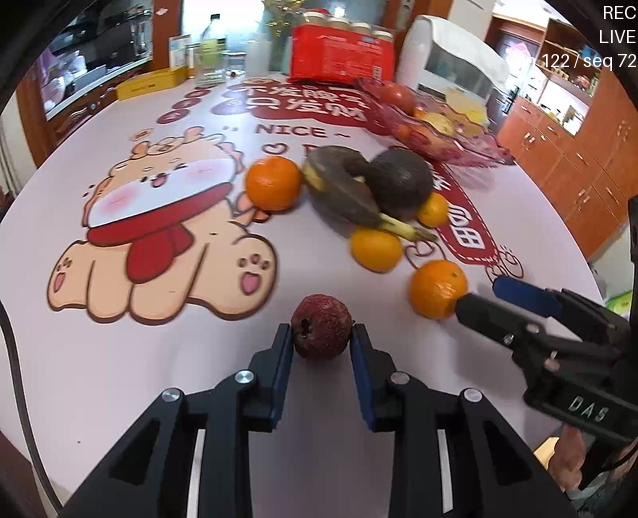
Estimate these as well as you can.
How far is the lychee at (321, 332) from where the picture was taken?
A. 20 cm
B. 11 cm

B.

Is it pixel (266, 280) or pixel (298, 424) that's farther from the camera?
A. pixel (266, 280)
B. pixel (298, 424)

A.

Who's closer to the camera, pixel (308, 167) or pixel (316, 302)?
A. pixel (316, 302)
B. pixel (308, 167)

A.

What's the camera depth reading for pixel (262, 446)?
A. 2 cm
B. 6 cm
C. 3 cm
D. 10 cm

D.

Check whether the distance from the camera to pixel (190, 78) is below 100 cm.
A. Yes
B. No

A.

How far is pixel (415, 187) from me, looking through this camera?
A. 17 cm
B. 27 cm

A.

